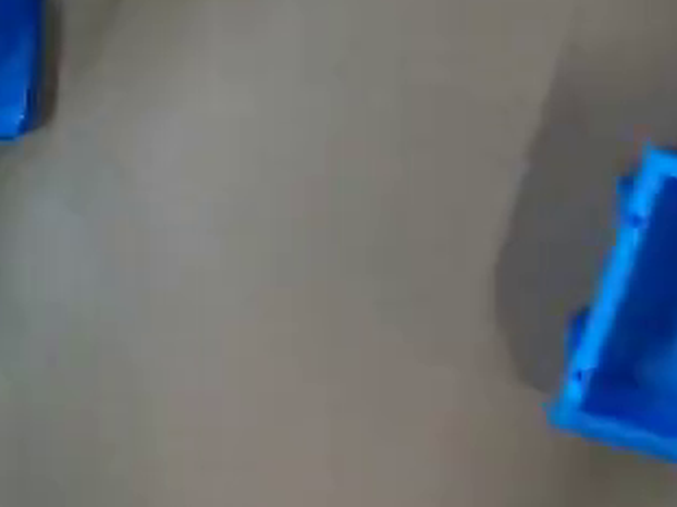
[request] Checking: how far is the point at <136, 292> from my camera right now (cm)?
[reply] about 57.7 cm
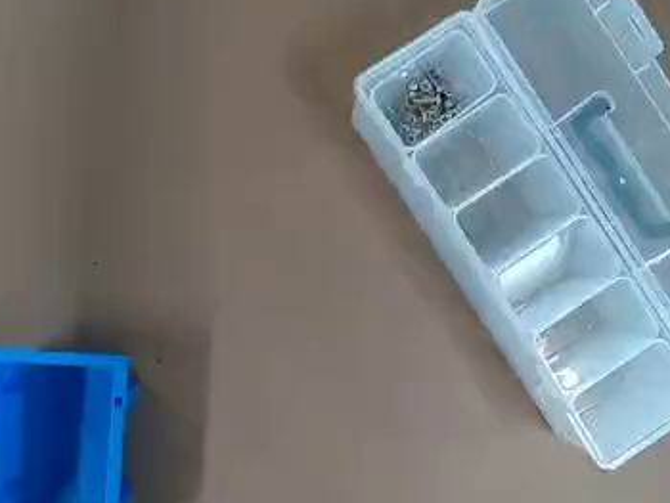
[request] Checking: how far is the point at <263, 108> from my camera right now (cm)?
[reply] about 65.6 cm
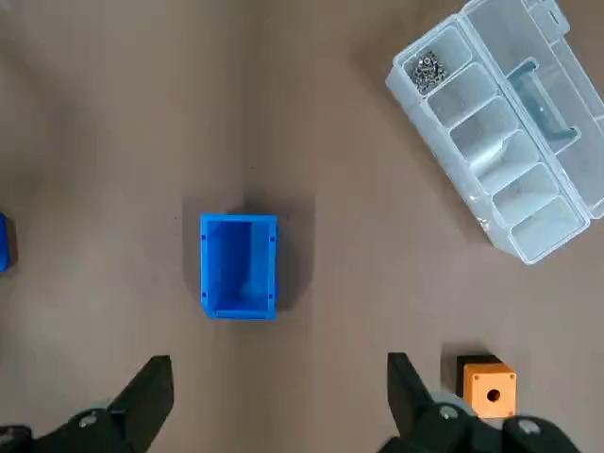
[request] Checking: how far is the point at <442, 268> from my camera right now (cm)?
[reply] about 62.2 cm
